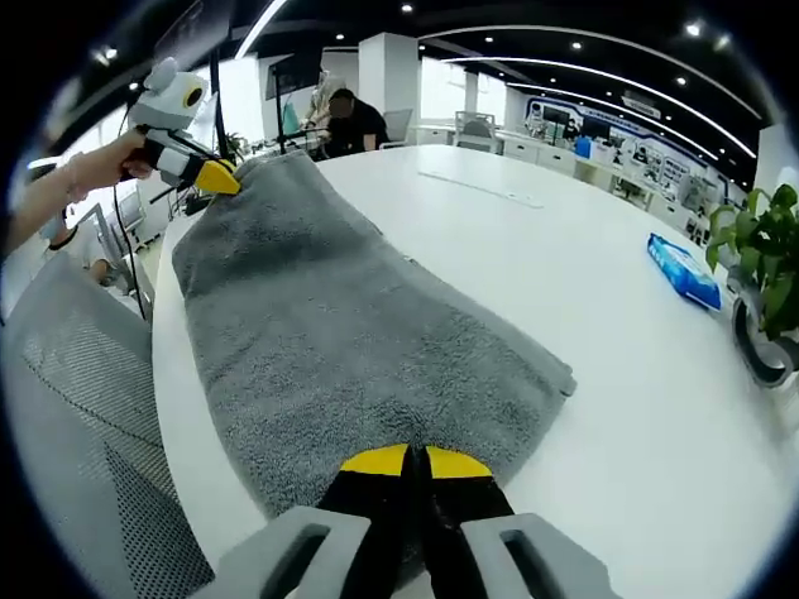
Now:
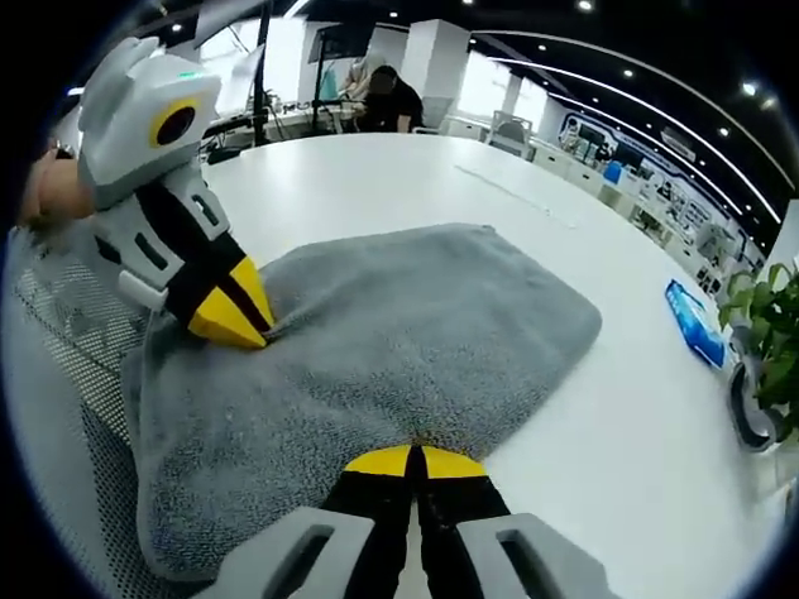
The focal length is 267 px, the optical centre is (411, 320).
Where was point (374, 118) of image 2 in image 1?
[341, 142]
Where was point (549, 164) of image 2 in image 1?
[519, 153]
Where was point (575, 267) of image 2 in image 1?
[549, 243]
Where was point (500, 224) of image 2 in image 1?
[466, 218]
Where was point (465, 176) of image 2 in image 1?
[431, 180]
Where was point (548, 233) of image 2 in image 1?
[517, 216]
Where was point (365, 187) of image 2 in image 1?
hidden
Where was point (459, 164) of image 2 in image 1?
[424, 171]
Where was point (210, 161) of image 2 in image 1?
[188, 212]
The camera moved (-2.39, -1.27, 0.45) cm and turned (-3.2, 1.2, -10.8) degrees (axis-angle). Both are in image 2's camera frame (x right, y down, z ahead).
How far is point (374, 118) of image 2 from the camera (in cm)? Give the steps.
Match in image 1: (341, 142)
Lens distortion: too large to triangulate
Depth by eye ≈ 168.4 cm
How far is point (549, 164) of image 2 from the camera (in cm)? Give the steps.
Match in image 1: (519, 153)
Lens distortion: too large to triangulate
Depth by eye ≈ 203.1 cm
